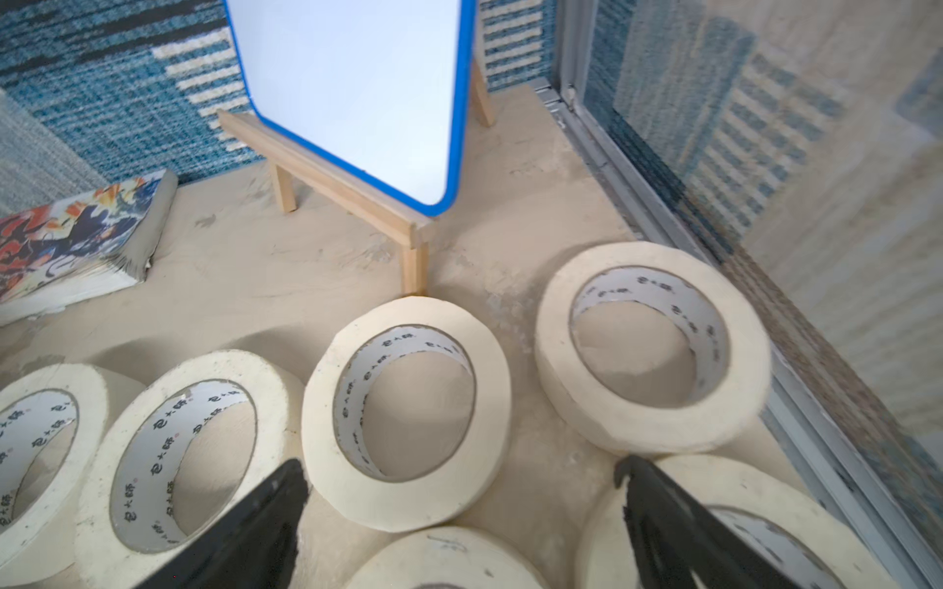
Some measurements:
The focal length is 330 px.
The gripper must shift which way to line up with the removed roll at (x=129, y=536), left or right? left
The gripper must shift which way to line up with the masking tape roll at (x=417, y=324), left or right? left
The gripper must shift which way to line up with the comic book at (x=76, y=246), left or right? left
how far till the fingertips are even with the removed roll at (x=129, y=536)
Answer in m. 0.035 meters
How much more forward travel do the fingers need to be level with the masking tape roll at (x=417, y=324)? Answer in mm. 110 millimeters
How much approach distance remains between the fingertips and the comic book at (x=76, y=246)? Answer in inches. 9.2 inches
